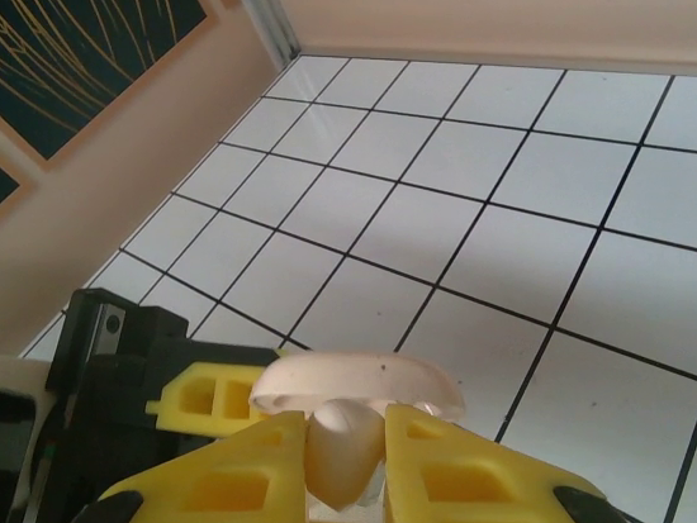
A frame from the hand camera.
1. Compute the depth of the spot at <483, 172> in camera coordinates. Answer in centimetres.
49.4 centimetres
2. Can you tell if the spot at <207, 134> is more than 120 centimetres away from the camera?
no
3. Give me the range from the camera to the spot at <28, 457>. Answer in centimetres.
13.7 centimetres
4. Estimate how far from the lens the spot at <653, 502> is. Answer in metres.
0.295 metres
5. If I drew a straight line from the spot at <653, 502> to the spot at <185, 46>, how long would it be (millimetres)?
729 millimetres
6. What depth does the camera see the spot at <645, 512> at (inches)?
11.6 inches
